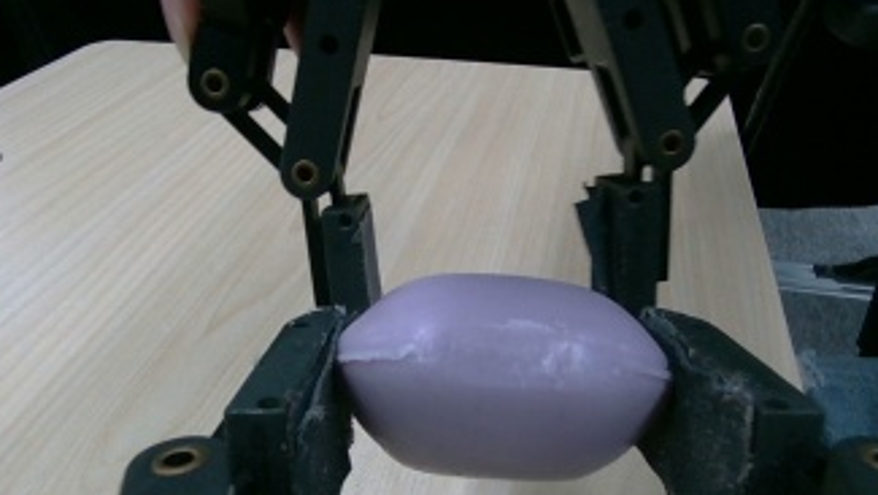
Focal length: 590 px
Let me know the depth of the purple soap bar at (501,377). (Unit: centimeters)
7.8 centimeters
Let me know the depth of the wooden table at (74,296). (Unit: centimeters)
29.9 centimeters
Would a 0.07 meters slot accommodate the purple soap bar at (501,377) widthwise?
yes
